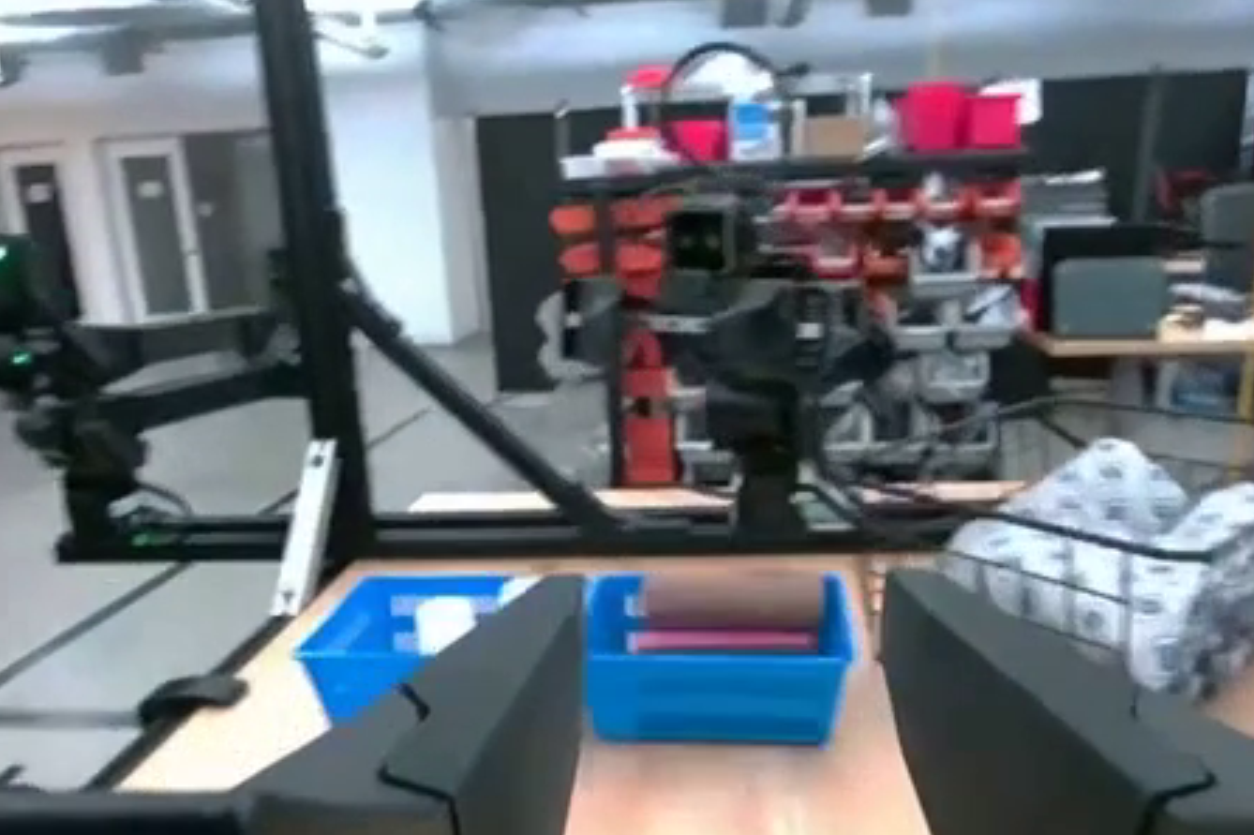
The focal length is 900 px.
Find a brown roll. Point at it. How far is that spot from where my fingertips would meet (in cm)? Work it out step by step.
Where the fingertips would meet: pixel (732, 602), depth ≈ 10.9 cm
Brown roll: pixel (746, 600), depth ≈ 52.6 cm
Ahead = object depth - fingertip depth = 52.6 - 10.9 = 41.7 cm
Right of the fingertips ≈ 4.9 cm
Down from the fingertips ≈ 7.0 cm
Straight-line distance = sqrt(ahead^2 + right^2 + down^2) = sqrt(41.7^2 + 4.9^2 + 7.0^2) = 42.6 cm
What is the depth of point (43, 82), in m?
4.78
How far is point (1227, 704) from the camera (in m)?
0.50
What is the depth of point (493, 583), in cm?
59.4
